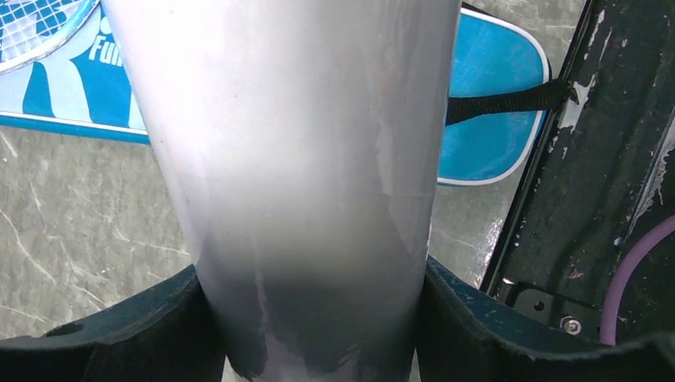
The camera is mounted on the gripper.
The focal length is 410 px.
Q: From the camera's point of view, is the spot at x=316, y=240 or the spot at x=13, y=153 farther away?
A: the spot at x=13, y=153
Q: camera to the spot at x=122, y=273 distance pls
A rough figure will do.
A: ~314mm
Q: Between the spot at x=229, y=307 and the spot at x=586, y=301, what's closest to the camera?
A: the spot at x=229, y=307
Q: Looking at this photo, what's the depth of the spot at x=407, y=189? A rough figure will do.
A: ~75mm
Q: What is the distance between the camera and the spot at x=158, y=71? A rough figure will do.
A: ~63mm
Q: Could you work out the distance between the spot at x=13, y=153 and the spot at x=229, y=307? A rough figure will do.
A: ~336mm
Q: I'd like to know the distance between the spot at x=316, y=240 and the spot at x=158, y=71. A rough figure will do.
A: ~37mm
